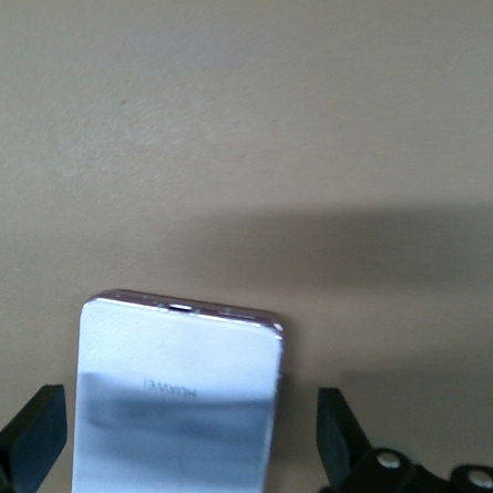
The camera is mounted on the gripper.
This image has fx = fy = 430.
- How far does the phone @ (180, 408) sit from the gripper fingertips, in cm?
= 1.3
